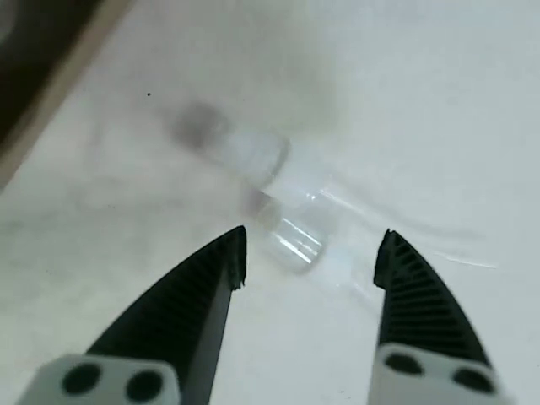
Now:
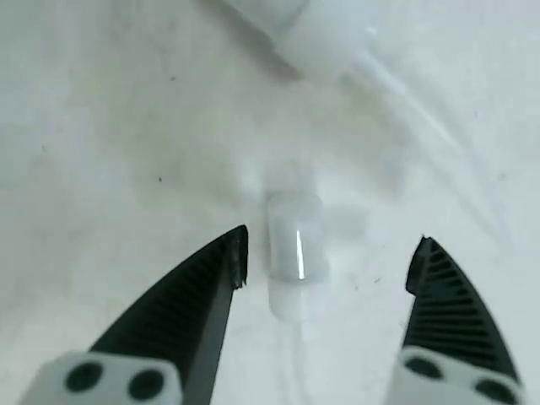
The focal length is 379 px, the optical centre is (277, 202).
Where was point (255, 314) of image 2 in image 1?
out of view
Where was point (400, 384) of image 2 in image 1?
on the gripper
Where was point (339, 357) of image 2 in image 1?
out of view
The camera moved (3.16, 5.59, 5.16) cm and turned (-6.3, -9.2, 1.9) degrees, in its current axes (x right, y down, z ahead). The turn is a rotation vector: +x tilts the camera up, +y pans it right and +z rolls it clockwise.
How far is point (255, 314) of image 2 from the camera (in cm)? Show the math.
Match in image 1: out of view, so can't triangulate
Estimated depth ≈ 15.6 cm
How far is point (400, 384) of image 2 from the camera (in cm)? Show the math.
Match in image 1: it moves with the camera, so can't triangulate
Estimated depth ≈ 7.2 cm
